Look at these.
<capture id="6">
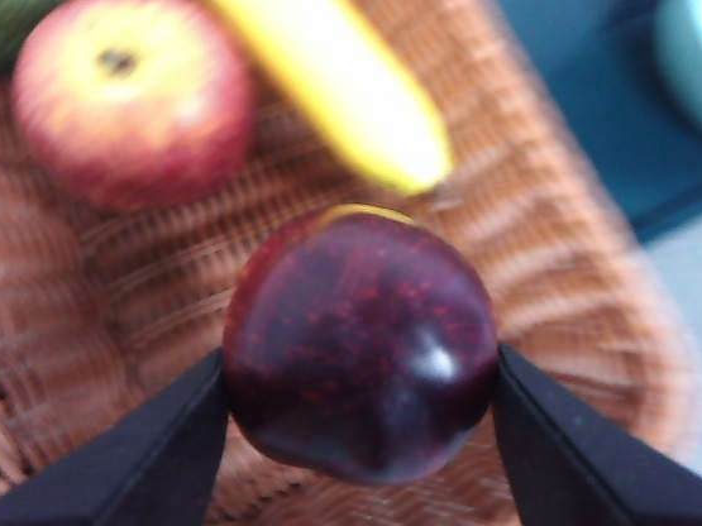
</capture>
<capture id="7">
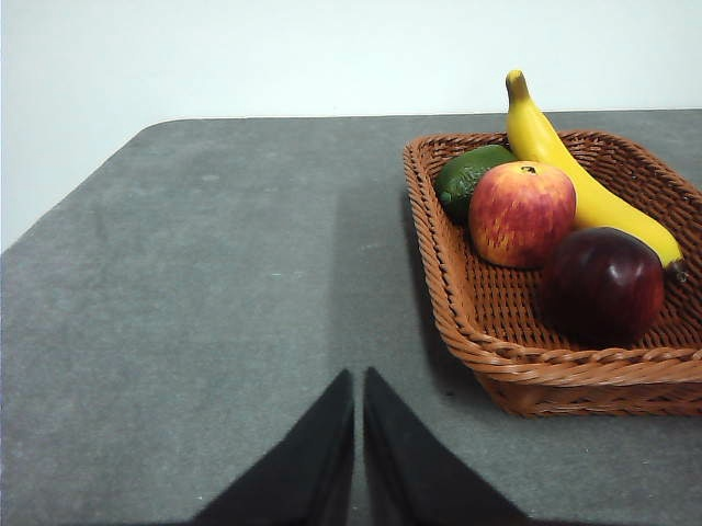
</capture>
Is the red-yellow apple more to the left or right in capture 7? right
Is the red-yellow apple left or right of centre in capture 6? left
